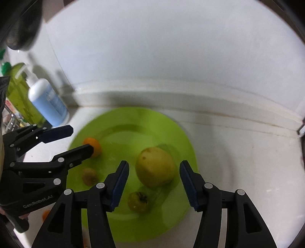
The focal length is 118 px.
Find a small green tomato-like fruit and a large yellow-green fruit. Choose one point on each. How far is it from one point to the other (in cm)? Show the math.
Small green tomato-like fruit: pixel (137, 202), depth ≈ 11.8 cm
Large yellow-green fruit: pixel (155, 167), depth ≈ 12.3 cm
Offset across the image ≈ 4.9 cm
Depth offset = 12.3 - 11.8 = 0.5 cm
Total distance = sqrt(offset across the image^2 + depth offset^2) = sqrt(4.9^2 + 0.5^2) = 4.9 cm
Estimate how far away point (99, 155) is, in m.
0.174
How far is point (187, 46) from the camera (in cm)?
13.4
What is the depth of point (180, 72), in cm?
17.6
